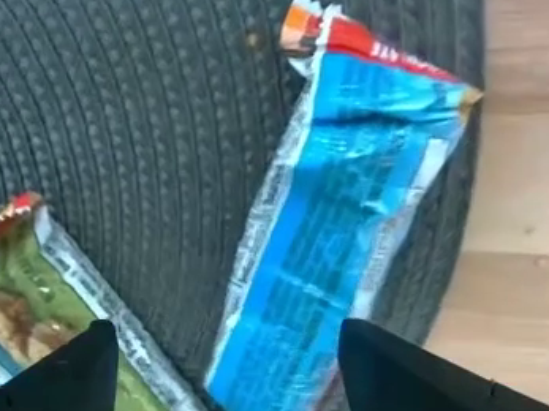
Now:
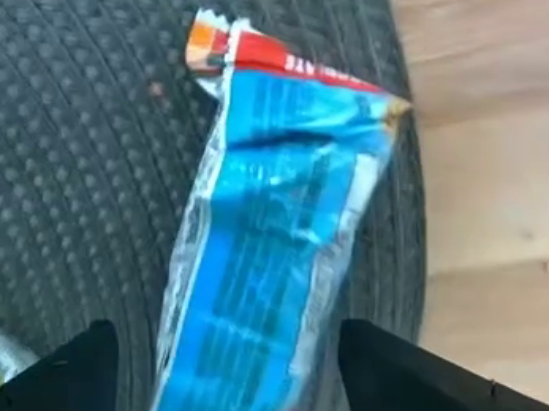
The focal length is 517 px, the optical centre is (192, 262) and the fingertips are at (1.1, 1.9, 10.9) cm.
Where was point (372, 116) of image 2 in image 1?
[447, 104]
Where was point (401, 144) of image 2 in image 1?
[466, 131]
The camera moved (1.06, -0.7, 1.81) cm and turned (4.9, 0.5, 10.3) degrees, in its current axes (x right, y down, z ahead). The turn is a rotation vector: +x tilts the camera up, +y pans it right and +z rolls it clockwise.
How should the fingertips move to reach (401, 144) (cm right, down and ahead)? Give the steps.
Same point in image 1: (466, 131)
Lens distortion: too large to triangulate
Estimated depth ≈ 10.3 cm
Right of the camera = (x − centre x) × depth / focal length = (401 − 192) × 10.3 / 517 = 4.2 cm
Down from the camera = (y − centre y) × depth / focal length = (144 − 262) × 10.3 / 517 = -2.4 cm
From the fingertips = (right, down, depth) − fingertips = (4.2, -2.4, 10.3) − (1.1, 1.9, 10.9) = (3.1, -4.3, -0.6) cm
Is that point where the fingertips would close? no
